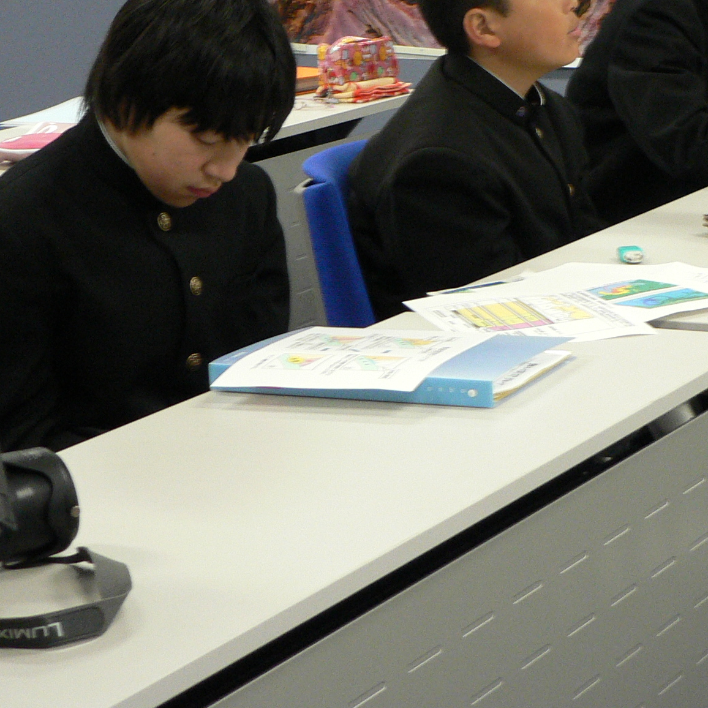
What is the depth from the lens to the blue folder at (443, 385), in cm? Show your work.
Edges: (209, 364), (555, 364)
Actual size parallel to the image plane ~ 37.0 cm
Apparent size = 555 - 209 = 346 px
Focal length ~ 2670 px
Distance from the camera = focal length * actual size / apparent size = 2670 * 37.0 / 346 = 285.5 cm
